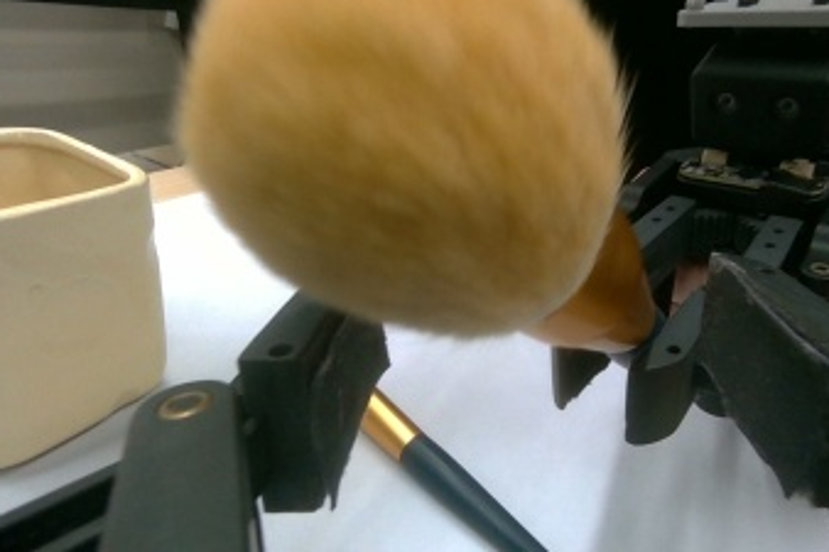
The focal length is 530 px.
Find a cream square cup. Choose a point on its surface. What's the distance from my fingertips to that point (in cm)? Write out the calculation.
Where the fingertips would meet: pixel (539, 288), depth ≈ 11.2 cm
Cream square cup: pixel (67, 285), depth ≈ 19.3 cm
Ahead = object depth - fingertip depth = 19.3 - 11.2 = 8.1 cm
Right of the fingertips ≈ -16.5 cm
Down from the fingertips ≈ 0.4 cm
Straight-line distance = √(ahead² + right² + down²) = √(8.1² + (-16.5)² + 0.4²) = 18.4 cm
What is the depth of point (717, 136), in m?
0.192
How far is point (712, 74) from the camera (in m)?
0.181
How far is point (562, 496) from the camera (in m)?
0.247
